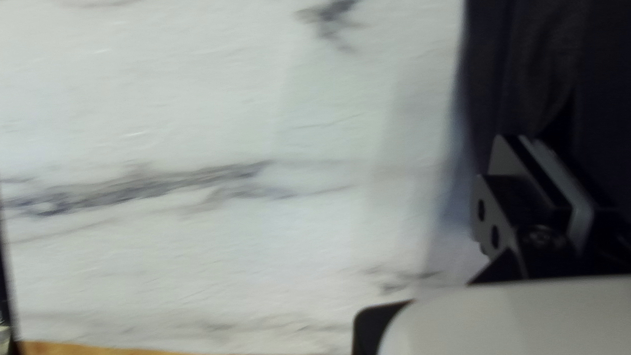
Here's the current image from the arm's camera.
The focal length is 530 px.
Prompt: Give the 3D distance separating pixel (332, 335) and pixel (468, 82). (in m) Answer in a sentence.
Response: Going straight from pixel (332, 335) to pixel (468, 82) covers 0.192 meters.

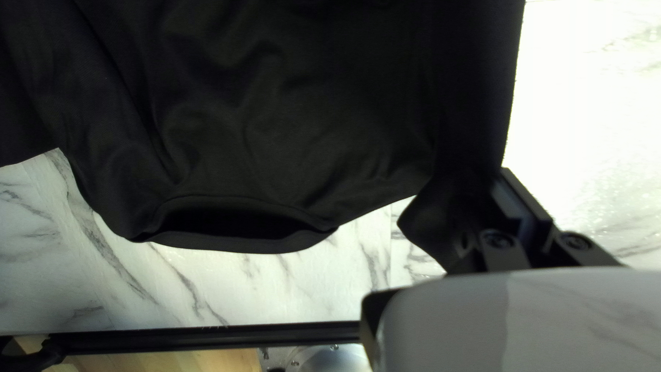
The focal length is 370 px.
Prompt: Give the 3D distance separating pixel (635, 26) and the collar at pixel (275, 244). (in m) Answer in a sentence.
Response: Going straight from pixel (635, 26) to the collar at pixel (275, 244) covers 0.306 meters.

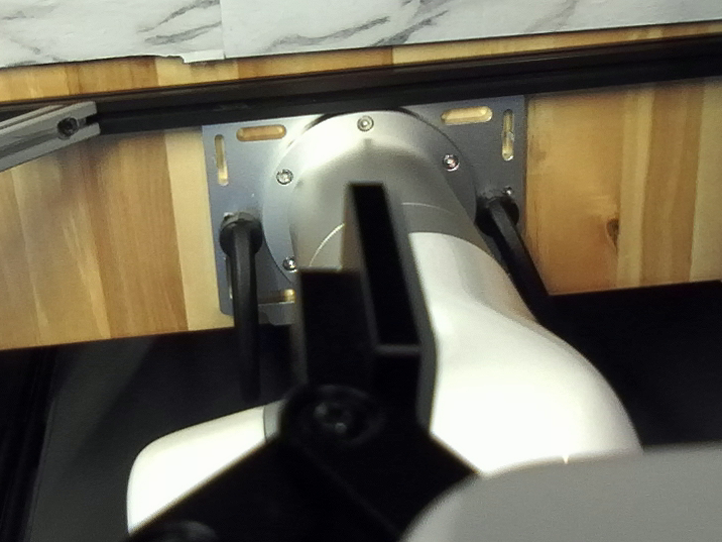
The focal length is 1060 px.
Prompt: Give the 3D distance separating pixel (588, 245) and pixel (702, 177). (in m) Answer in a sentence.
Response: Going straight from pixel (588, 245) to pixel (702, 177) covers 0.078 meters.

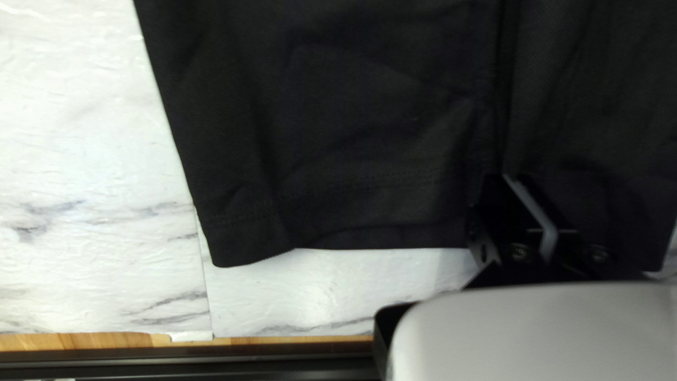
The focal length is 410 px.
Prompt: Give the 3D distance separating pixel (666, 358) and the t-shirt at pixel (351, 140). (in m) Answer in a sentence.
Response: Going straight from pixel (666, 358) to the t-shirt at pixel (351, 140) covers 0.127 meters.

